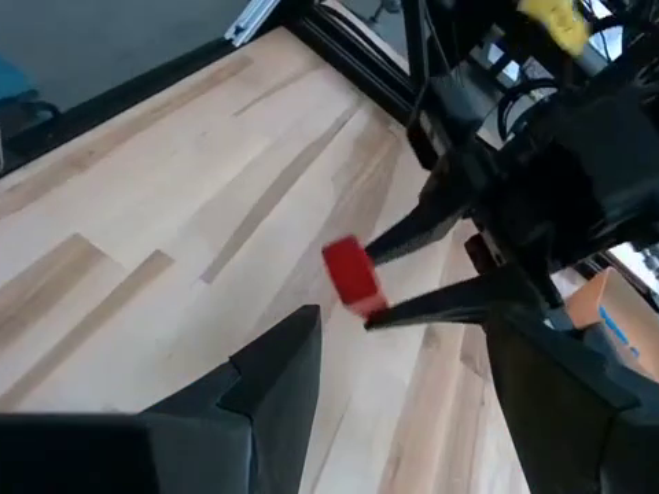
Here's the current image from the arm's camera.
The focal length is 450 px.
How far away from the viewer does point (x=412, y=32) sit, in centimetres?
53 centimetres
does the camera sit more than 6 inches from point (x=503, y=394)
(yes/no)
No
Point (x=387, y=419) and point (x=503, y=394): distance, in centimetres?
27 centimetres
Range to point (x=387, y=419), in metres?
0.34 metres
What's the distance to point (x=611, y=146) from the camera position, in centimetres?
17 centimetres
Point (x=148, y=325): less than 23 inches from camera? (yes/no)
Yes
